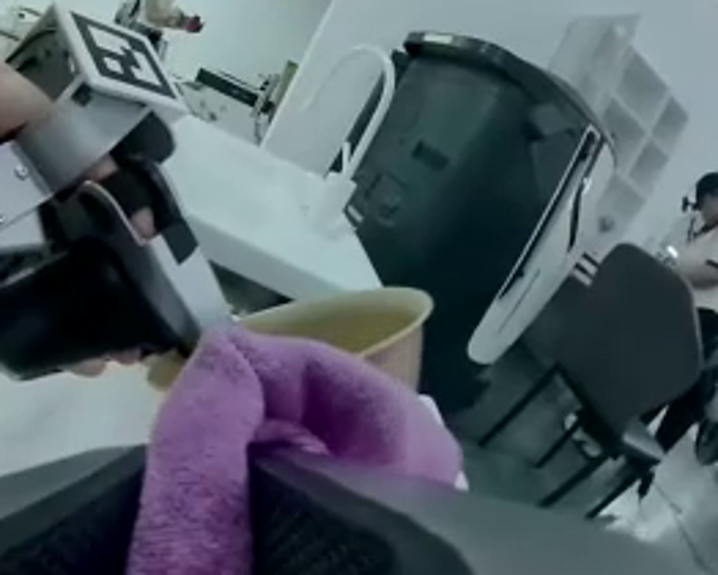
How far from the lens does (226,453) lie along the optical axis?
0.095m

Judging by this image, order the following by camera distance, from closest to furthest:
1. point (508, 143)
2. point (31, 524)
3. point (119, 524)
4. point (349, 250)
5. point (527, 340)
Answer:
point (31, 524), point (119, 524), point (349, 250), point (508, 143), point (527, 340)

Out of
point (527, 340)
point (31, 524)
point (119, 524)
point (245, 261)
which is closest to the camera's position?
point (31, 524)

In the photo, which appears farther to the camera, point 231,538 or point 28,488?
point 231,538

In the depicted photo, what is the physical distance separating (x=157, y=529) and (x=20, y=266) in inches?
4.47

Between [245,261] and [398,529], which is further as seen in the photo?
[245,261]

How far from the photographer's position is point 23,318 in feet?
0.416

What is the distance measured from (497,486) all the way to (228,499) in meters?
1.444

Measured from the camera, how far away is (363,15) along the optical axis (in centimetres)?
129.1

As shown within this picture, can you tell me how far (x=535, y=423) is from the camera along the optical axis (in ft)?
6.189

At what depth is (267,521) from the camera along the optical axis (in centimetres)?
9.3

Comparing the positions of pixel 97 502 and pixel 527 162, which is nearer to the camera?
pixel 97 502

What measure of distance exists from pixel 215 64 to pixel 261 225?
11.757 feet

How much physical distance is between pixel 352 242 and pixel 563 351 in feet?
2.745

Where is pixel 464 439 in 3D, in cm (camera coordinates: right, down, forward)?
(36.6, 50.2, 142.7)

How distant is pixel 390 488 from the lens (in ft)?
0.273

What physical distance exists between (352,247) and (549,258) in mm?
774

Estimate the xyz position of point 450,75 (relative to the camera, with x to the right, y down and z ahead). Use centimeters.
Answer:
(27.2, -55.0, 106.2)

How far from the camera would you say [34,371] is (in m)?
0.132

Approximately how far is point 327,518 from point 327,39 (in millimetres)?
1501

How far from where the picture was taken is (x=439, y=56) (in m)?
1.084

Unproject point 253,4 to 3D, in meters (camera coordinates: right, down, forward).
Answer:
(-0.805, -2.617, 3.206)

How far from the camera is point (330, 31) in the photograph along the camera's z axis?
1.277 meters
